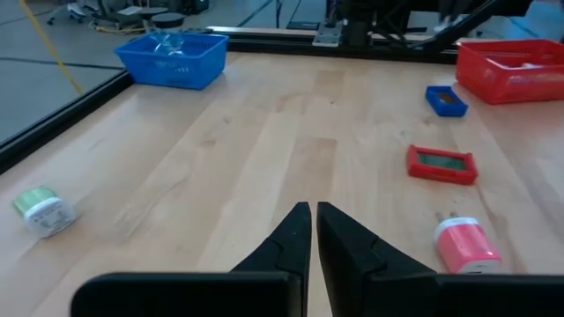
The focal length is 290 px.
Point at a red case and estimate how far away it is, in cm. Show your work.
Pixel: (421, 171)
Endpoints: (407, 160), (476, 170)
Size in pixels = √((476 − 407)² + (170 − 160)²) = 70 px
Real size ≈ 6.5 cm
Distance from the camera = focal length × real size / size in pixels = 290 × 6.5 / 70 = 26.9 cm
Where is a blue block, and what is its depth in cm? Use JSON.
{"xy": [449, 108], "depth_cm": 37.4}
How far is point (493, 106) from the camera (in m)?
0.400
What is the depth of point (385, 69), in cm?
50.8
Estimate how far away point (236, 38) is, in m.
0.625
